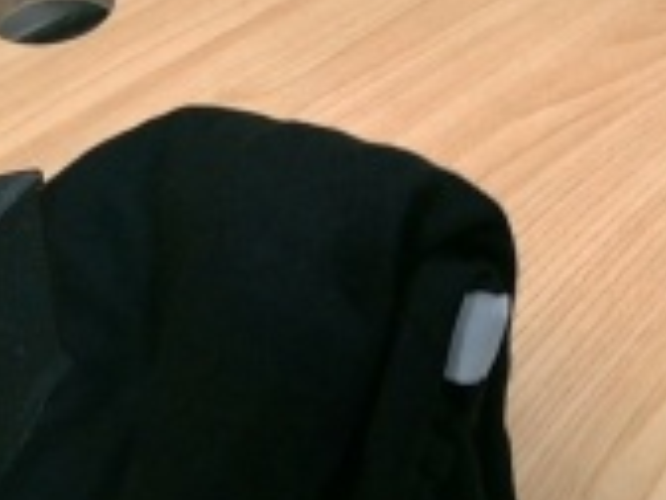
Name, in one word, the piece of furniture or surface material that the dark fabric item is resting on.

Wood

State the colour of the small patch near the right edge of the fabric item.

The small patch is light grey.

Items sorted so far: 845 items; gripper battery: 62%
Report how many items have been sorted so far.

So far, 845 items have been sorted.

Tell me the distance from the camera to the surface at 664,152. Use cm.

29.2 cm

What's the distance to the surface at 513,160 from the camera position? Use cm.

28.7 cm

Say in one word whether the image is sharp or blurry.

Blurry

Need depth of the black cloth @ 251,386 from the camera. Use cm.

13.3 cm

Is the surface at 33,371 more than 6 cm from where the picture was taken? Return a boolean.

true

